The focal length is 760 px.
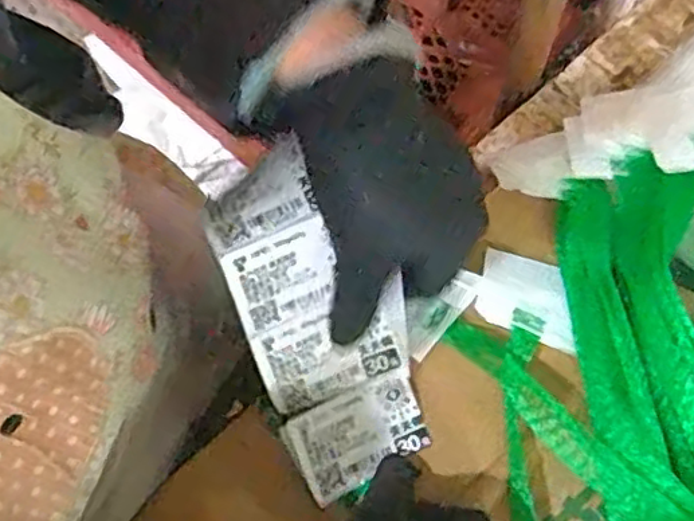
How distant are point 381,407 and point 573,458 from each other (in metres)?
0.089

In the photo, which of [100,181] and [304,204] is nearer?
[100,181]

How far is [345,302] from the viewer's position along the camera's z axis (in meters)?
0.339

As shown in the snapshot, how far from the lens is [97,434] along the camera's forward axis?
0.874 feet

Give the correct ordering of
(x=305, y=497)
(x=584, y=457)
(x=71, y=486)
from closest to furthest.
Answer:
(x=71, y=486), (x=584, y=457), (x=305, y=497)

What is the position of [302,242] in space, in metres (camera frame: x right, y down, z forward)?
(-0.018, -0.007, 0.322)

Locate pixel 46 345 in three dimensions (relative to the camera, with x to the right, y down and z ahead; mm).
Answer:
(-88, 25, 233)

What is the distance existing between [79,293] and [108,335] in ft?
0.071

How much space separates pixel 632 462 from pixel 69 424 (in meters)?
0.220

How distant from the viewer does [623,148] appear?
34.8 centimetres

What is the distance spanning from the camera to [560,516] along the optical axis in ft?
1.099

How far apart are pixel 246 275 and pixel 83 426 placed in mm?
86

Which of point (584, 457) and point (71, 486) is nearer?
point (71, 486)

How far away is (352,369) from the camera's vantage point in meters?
0.345

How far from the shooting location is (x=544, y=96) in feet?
1.320

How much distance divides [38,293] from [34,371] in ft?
0.079

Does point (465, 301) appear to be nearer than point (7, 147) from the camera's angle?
No

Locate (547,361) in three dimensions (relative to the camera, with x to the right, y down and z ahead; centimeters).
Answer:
(9.6, 4.9, 35.5)

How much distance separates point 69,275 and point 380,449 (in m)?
0.168

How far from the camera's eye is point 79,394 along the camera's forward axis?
25.5 centimetres

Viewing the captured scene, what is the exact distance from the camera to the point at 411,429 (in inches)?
13.81

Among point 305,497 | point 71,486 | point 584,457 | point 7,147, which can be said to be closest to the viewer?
point 7,147

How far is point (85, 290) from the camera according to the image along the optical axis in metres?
0.249
